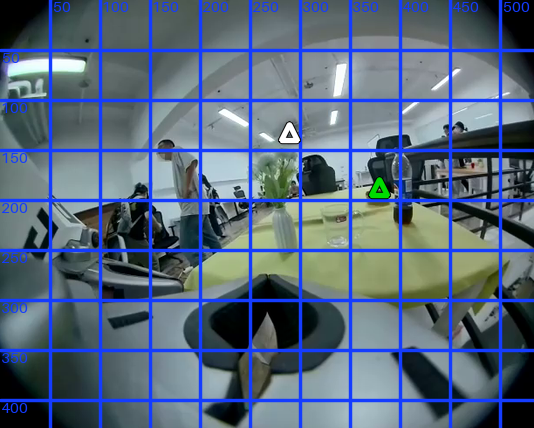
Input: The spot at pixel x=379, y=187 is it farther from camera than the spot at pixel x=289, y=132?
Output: no
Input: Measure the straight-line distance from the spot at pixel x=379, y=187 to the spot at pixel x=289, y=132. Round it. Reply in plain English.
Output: Just about 17 feet.
